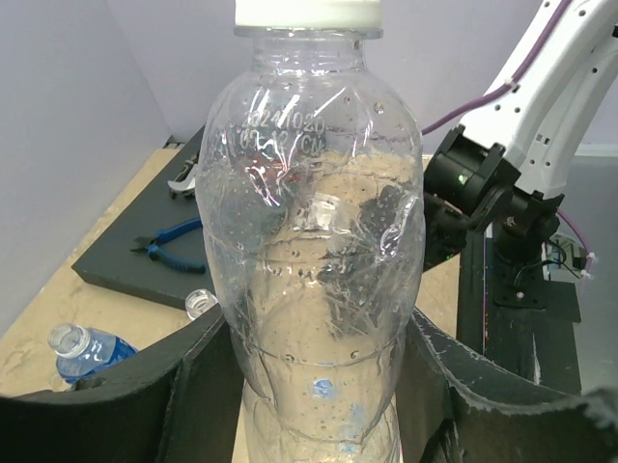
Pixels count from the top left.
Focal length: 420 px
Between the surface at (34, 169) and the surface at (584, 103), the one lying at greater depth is the surface at (34, 169).
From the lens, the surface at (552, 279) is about 22.7in away.
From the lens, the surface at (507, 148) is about 14.6in away.
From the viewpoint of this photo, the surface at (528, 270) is 23.1in away.
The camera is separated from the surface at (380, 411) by 4.4in.
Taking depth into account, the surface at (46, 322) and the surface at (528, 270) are 30.1in apart.
